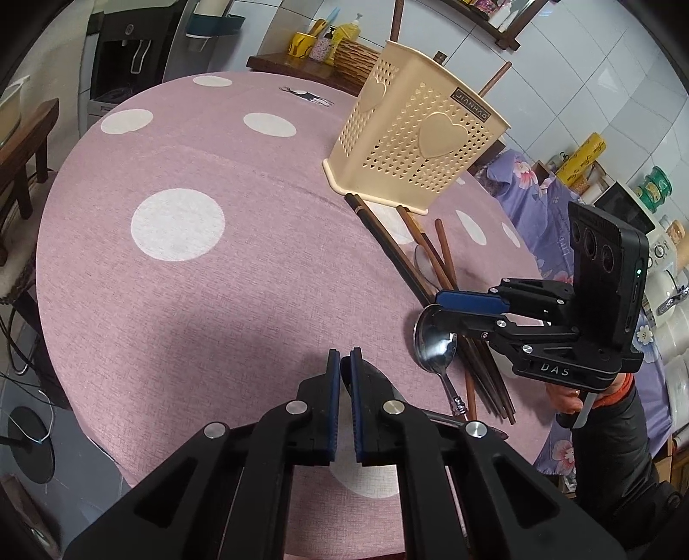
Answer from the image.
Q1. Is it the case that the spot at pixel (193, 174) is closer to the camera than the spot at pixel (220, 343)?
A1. Nope.

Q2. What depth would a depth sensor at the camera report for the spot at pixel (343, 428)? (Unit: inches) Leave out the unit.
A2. 5

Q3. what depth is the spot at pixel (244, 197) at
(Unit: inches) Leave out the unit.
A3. 7

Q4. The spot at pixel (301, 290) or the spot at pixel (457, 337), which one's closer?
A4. spot at pixel (301, 290)

